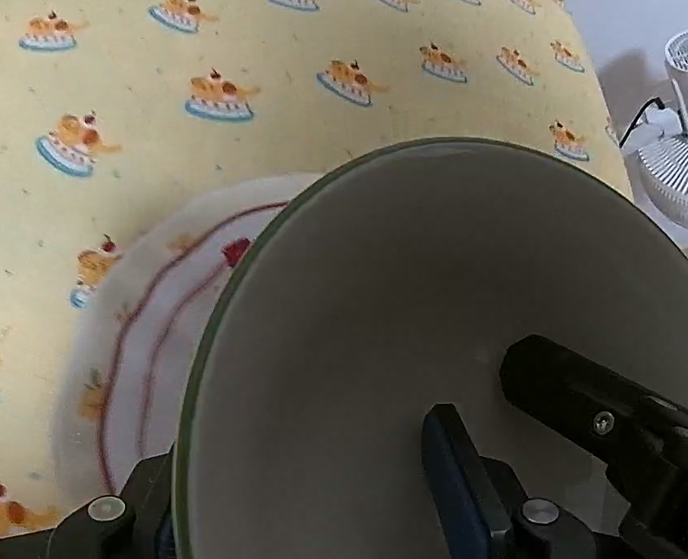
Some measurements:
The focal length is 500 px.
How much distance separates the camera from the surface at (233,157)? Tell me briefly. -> Approximately 241 mm.
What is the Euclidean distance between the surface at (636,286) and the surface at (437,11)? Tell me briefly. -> Around 324 mm, point to point.
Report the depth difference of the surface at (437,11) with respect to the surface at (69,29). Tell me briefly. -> It's 116 mm deeper.
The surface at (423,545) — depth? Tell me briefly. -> Depth: 110 mm.
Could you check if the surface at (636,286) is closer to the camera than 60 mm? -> No.
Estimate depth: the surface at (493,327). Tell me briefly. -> Estimated at 124 mm.
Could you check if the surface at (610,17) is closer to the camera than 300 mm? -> No.
